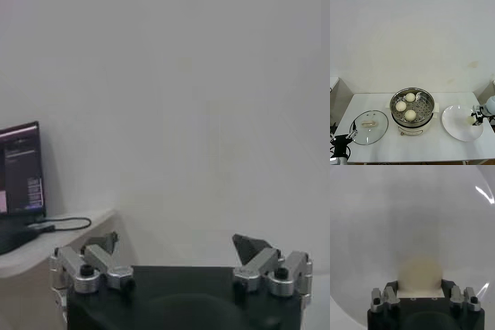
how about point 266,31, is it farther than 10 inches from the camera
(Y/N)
Y
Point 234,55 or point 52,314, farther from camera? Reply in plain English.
Point 52,314 is more distant.
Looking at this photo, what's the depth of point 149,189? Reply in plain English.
Point 149,189 sits about 29.2 inches away.
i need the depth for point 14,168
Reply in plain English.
The camera is 32.1 inches from point 14,168.
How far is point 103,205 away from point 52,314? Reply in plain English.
That's roughly 14.8 inches.
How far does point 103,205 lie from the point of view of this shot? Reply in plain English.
Roughly 30.7 inches from the viewpoint.
